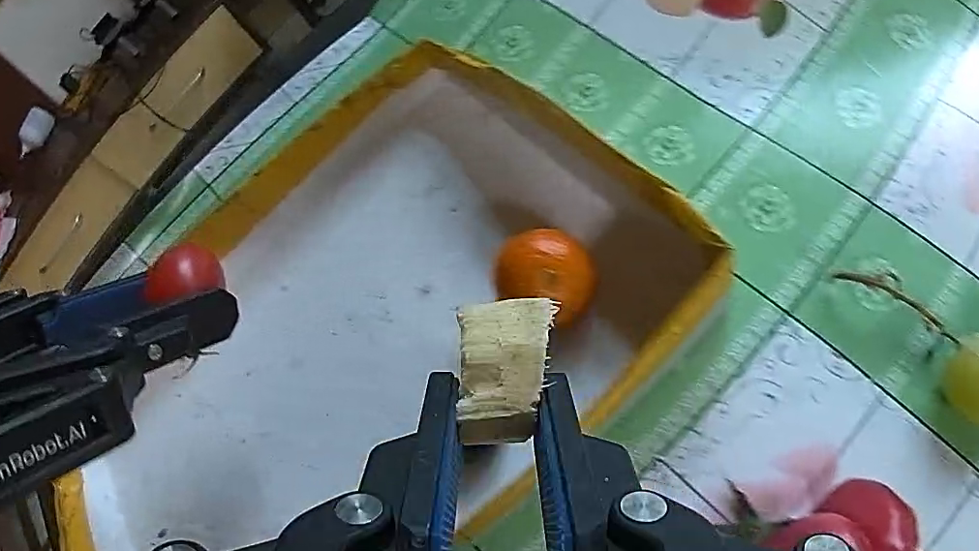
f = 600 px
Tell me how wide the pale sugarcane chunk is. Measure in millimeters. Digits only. 17
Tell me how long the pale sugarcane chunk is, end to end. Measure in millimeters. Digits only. 29
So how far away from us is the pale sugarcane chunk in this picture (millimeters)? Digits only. 117
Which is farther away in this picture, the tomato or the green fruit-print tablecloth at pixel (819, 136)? green fruit-print tablecloth
